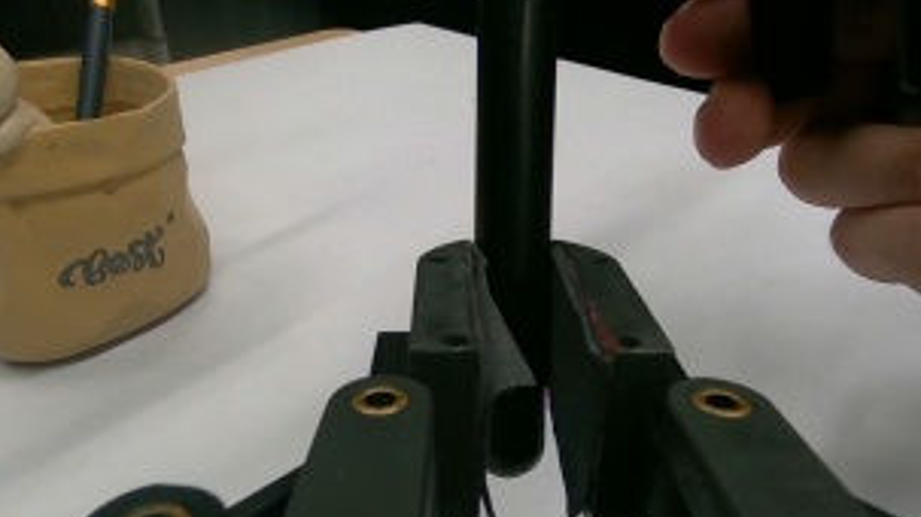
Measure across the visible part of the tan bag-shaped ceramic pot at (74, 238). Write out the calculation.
True size: about 10.0 cm
Opposite edges: (28, 66), (90, 348)
Size in the image = sqrt((90 - 28)^2 + (348 - 66)^2) = 289 px
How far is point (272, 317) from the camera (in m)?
0.239
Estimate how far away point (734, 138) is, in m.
0.129
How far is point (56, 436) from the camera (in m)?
0.189
